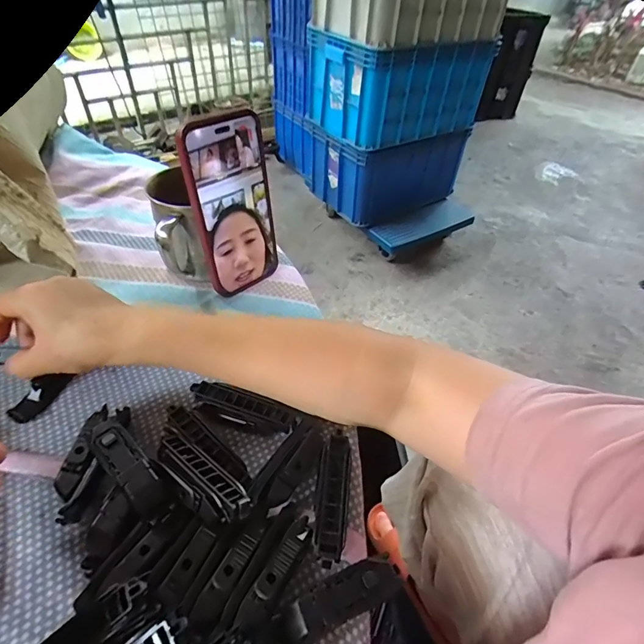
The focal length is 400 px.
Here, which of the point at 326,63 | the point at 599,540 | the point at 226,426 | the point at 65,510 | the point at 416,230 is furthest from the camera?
the point at 416,230

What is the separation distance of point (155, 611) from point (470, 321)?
1.526 metres

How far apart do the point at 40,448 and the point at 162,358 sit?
10.7cm

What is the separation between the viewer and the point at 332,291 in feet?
5.541

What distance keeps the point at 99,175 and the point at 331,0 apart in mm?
1274

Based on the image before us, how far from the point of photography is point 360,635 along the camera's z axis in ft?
0.733

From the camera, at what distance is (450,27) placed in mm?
1364

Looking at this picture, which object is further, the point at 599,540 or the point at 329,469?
the point at 329,469

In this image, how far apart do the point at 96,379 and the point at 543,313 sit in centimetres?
167.6

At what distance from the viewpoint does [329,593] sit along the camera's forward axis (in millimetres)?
216

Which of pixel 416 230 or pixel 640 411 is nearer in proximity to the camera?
pixel 640 411

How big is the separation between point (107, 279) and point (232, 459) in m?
0.257

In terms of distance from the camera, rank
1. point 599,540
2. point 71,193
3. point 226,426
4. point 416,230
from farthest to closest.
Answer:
point 416,230 → point 71,193 → point 226,426 → point 599,540

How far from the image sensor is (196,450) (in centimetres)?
25.8

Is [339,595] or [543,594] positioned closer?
[339,595]

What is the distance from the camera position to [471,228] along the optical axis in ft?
6.499

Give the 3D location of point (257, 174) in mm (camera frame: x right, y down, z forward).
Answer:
(-59, -135, 368)

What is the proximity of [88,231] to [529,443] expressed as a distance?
1.603ft

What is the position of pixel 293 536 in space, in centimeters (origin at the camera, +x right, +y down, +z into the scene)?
(-1.7, 12.6, 23.6)

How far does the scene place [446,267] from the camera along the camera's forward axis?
1766 mm

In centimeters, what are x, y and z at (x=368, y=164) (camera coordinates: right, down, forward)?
(18.1, -60.8, 155.5)

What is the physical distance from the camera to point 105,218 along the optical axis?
49.1 cm

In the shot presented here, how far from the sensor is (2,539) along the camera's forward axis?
0.806ft
